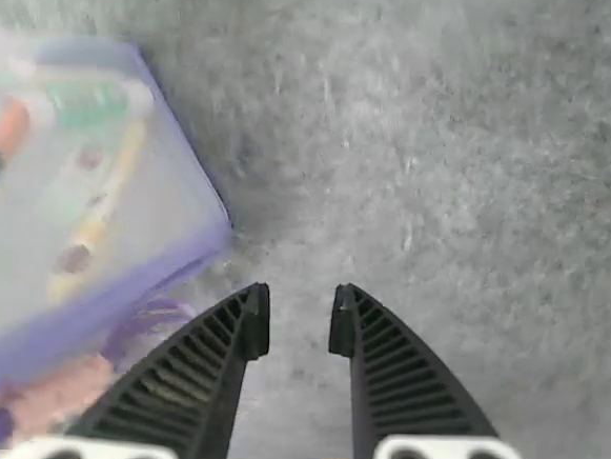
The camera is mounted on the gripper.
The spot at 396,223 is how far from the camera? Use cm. The depth is 26.3 cm.
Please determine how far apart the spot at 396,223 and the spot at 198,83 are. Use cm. Close to 13.7 cm.
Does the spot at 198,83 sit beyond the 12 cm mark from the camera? yep
